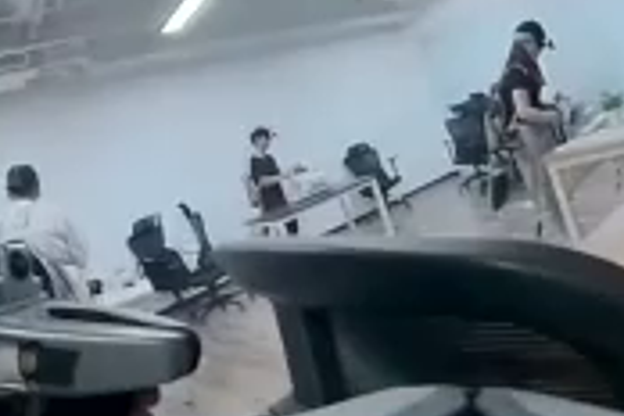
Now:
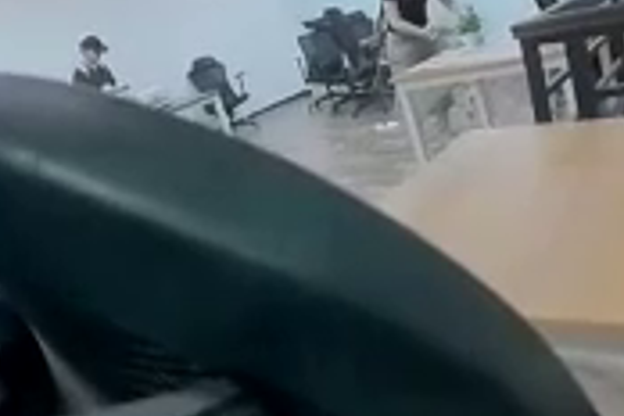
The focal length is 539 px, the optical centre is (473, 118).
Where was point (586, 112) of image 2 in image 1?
out of view
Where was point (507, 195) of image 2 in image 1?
out of view
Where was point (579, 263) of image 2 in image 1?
out of view
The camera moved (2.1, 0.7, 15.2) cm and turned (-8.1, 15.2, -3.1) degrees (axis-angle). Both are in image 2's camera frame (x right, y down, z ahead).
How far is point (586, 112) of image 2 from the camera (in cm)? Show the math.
Same point in image 1: out of view, so can't triangulate
Depth by eye: about 163.0 cm
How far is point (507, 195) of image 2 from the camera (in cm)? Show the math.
Same point in image 1: out of view, so can't triangulate
Depth by eye: about 109.9 cm
